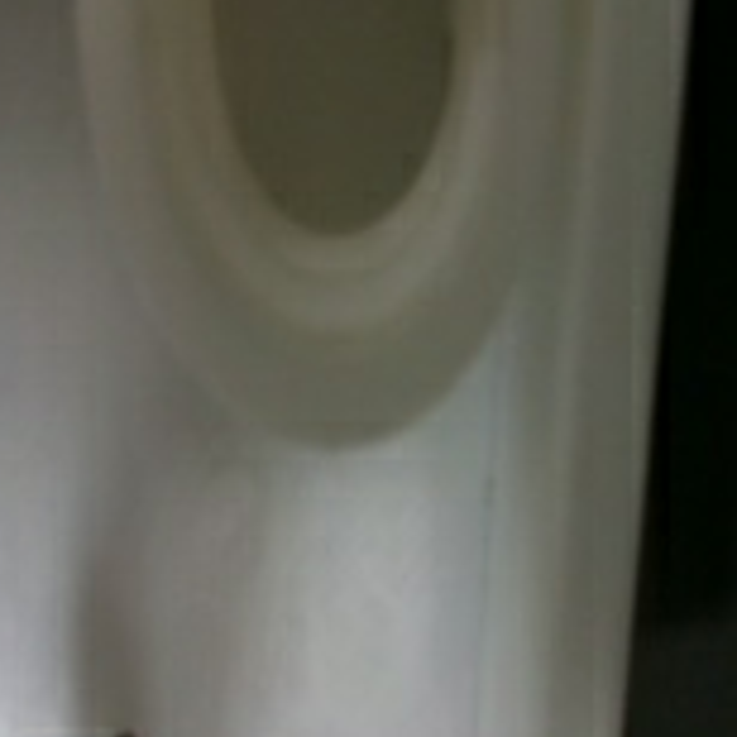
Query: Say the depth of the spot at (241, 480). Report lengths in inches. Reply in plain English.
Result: Depth: 3.5 in.
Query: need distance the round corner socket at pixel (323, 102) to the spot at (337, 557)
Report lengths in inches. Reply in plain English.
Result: My estimate is 1.2 in.
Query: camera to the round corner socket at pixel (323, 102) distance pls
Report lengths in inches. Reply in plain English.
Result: Looks like 3.2 in.
